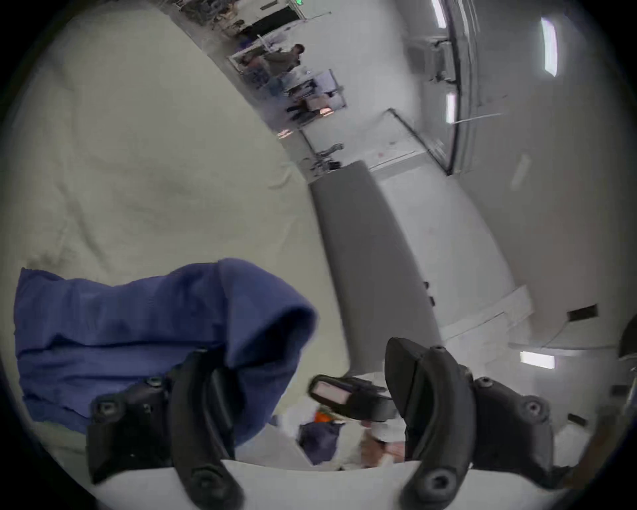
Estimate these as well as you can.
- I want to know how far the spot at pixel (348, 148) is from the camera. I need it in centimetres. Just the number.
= 728.1
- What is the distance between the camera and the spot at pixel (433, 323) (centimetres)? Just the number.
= 84.7
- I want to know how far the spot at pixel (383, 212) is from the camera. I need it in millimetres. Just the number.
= 1160
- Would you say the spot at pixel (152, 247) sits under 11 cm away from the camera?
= no
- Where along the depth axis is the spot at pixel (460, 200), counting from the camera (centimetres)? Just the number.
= 574.1
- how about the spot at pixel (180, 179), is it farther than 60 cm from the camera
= no
